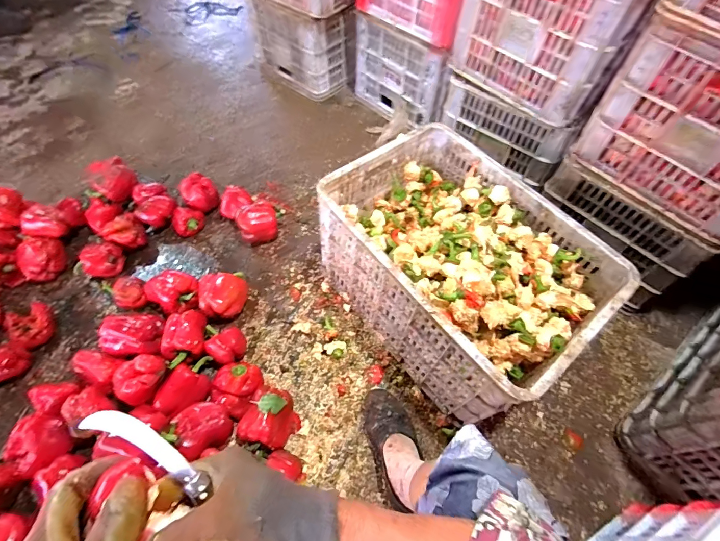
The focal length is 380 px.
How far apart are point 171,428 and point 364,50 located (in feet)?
3.807

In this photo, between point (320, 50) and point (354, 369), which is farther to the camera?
point (320, 50)

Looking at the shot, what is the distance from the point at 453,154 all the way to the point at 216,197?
62.5 centimetres

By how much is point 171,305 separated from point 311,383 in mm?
349

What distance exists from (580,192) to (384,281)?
0.514m

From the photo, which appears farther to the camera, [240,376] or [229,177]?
[229,177]

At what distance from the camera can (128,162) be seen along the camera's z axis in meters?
1.122

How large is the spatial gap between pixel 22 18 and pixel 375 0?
5.614 ft

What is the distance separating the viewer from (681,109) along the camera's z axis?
63.3 centimetres

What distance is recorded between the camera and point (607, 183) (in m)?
0.788

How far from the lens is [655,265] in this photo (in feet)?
2.680

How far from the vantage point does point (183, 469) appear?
29.1 cm

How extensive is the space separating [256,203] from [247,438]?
559mm

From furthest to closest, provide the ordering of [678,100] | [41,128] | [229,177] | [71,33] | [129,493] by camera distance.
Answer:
[71,33], [41,128], [229,177], [678,100], [129,493]

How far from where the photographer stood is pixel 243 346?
0.817 m

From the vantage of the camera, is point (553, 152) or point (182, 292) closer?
point (182, 292)

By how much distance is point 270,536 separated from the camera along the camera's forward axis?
0.854ft

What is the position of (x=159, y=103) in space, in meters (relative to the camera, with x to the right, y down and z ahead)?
(-0.691, -0.574, 1.297)

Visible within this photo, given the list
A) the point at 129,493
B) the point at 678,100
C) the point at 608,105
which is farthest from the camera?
the point at 608,105

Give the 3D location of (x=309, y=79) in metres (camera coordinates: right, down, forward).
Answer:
(-0.169, -0.641, 1.264)

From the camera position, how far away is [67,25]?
1.516 meters

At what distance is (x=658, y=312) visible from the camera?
0.940 m

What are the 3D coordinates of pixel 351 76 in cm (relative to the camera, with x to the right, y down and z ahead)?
(-3.2, -69.8, 135.5)
